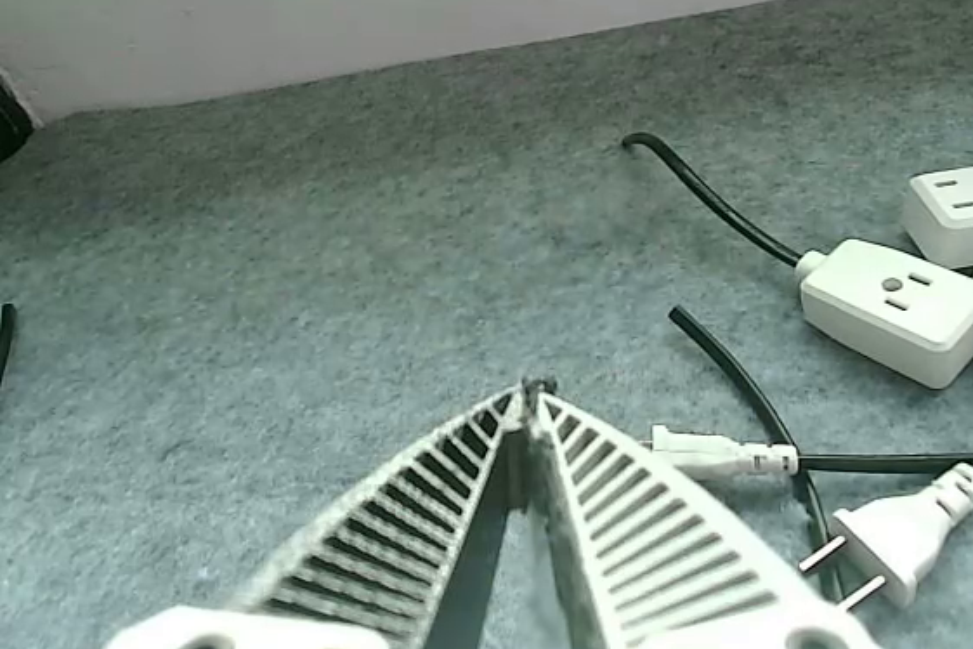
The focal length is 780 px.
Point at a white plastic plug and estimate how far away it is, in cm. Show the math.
Location: (907, 313)
Edges: (865, 355), (914, 257)
Size in pixels = √((914 − 865)² + (355 − 257)²) = 110 px
Physical size ≈ 3.3 cm
Depth = focal length × physical size / size in pixels = 780 × 3.3 / 110 = 23.4 cm
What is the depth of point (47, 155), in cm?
51.1
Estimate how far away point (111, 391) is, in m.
0.32
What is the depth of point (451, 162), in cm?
38.2
